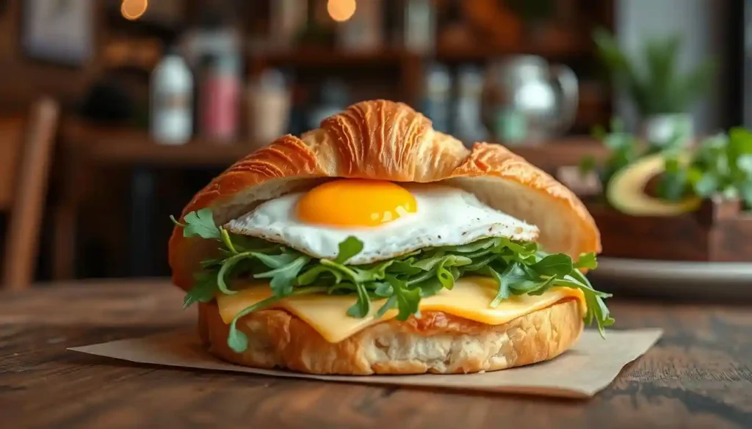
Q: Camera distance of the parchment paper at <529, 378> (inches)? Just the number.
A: 16.0
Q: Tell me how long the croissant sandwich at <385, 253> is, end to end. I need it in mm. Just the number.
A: 146
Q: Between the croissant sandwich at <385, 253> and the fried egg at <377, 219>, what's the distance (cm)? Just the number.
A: 1.8
